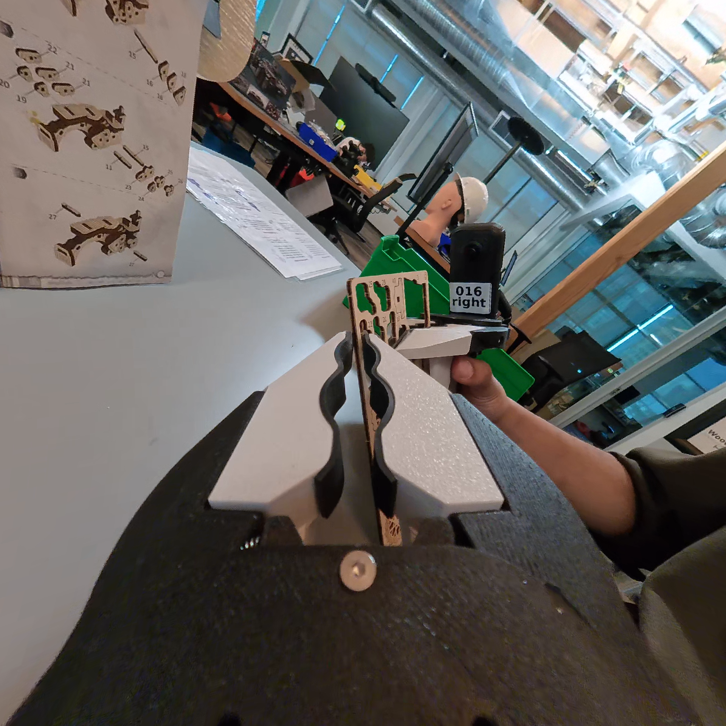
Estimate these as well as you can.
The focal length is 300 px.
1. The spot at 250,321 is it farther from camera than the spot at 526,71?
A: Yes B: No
B
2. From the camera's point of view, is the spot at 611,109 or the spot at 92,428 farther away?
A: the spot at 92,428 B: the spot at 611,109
B
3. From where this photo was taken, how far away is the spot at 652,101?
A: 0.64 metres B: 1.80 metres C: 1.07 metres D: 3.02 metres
D
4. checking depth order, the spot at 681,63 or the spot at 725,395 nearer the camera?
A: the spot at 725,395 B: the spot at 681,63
A
